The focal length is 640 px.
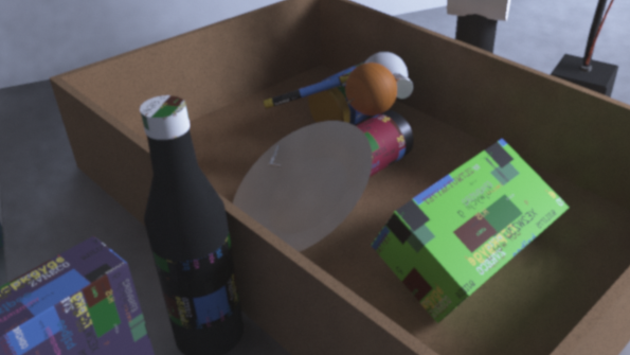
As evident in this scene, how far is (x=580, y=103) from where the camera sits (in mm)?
673

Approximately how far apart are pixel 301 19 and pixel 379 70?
10.64 inches

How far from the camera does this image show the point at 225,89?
886 mm

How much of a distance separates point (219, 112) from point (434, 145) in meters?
0.298

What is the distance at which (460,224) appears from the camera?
1.825 feet

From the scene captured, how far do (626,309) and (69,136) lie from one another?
2.027 ft

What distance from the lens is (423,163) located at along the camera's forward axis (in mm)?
770

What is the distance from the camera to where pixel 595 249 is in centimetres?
63.4

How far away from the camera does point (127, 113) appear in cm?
80.1

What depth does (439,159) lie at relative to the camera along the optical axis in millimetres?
775

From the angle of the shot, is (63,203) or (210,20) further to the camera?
(210,20)

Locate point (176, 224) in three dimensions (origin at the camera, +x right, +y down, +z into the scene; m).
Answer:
(-0.099, 0.034, 0.470)

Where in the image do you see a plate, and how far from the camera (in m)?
(308, 182), 0.639 m

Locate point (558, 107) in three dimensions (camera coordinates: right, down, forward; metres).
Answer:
(0.275, -0.079, 0.697)

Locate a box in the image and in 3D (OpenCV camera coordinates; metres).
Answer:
(65, 353), at (-0.147, 0.104, 0.392)

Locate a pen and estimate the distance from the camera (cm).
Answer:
[304, 92], 78.2 cm

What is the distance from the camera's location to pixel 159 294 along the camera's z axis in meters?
0.620

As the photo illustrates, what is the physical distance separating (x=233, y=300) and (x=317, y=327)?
0.277ft
